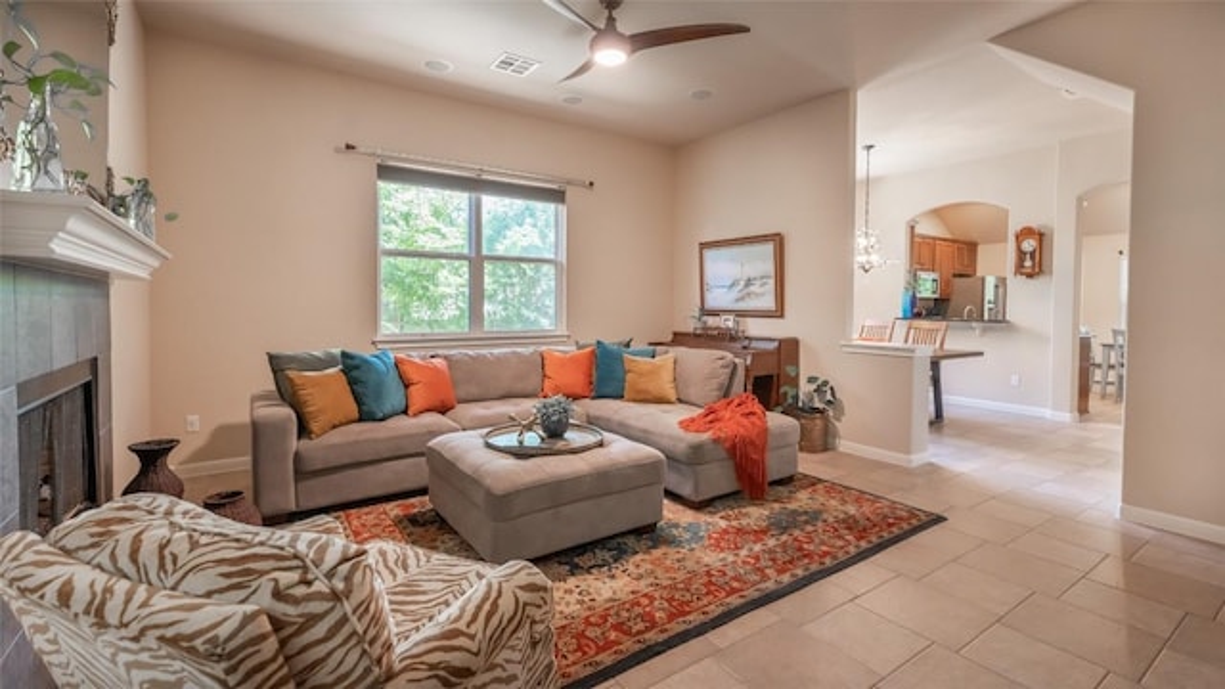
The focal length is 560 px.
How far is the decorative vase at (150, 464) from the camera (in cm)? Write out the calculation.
Edge pixels: (121, 492), (184, 492)
Physical size ~ 28.7 cm
Size in the image = 184 - 121 = 63 px
Distance from the camera = focal length * physical size / size in the image = 560 * 28.7 / 63 = 255.1 cm
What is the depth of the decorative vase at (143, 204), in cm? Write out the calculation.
Edge pixels: (145, 177), (146, 237)
Physical size ~ 27.3 cm
Size in the image = sqrt((146 - 145)**2 + (237 - 177)**2) = 60 px
Distance from the camera = focal length * physical size / size in the image = 560 * 27.3 / 60 = 254.8 cm
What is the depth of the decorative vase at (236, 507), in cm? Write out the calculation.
Edge pixels: (202, 503), (262, 519)
Physical size ~ 27.0 cm
Size in the image = sqrt((262 - 202)**2 + (519 - 503)**2) = 62 px
Distance from the camera = focal length * physical size / size in the image = 560 * 27.0 / 62 = 243.9 cm
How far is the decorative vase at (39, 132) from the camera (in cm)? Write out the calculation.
Edge pixels: (45, 85), (50, 190)
Physical size ~ 27.8 cm
Size in the image = sqrt((50 - 45)**2 + (190 - 85)**2) = 105 px
Distance from the camera = focal length * physical size / size in the image = 560 * 27.8 / 105 = 148.3 cm
